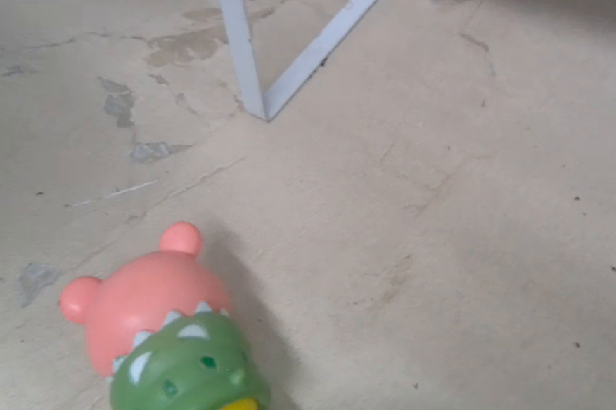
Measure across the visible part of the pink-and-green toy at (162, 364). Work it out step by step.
Real size ≈ 3.6 cm
Edges: (110, 391), (237, 327)
Size in pixels = √((237 - 110)² + (391 - 327)²) = 142 px
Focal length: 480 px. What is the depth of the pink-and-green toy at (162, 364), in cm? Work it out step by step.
Depth = focal length · real size / size in pixels = 480 · 3.6 / 142 = 12.2 cm
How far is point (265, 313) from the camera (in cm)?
16.8
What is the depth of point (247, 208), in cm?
19.4
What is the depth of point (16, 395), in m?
0.16
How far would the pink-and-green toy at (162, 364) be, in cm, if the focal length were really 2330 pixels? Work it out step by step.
Depth = focal length · real size / size in pixels = 2330 · 3.6 / 142 = 59.1 cm
